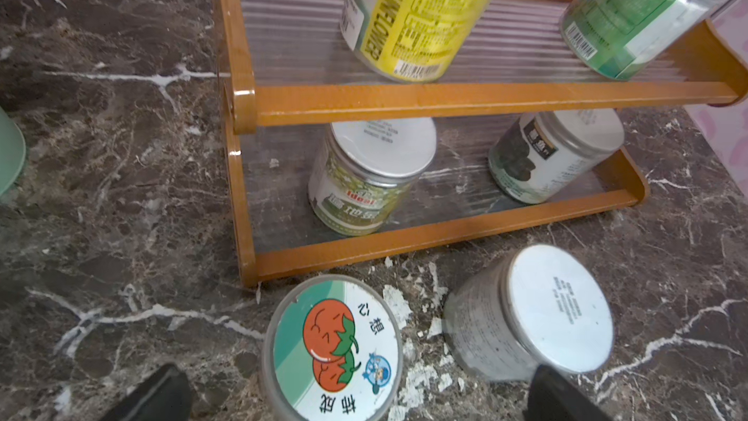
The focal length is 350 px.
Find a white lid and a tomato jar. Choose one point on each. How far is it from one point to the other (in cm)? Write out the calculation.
White lid: at (557, 298), depth ≈ 24.9 cm
Tomato jar: at (333, 337), depth ≈ 20.8 cm
Gap in the image plane ≈ 15.6 cm
Depth gap = 24.9 - 20.8 = 4.1 cm
Distance = √(gap in the image plane² + depth gap²) = √(15.6² + 4.1²) = 16.1 cm
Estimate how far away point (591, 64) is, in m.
0.30
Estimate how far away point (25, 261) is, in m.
0.26
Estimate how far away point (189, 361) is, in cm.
25.5
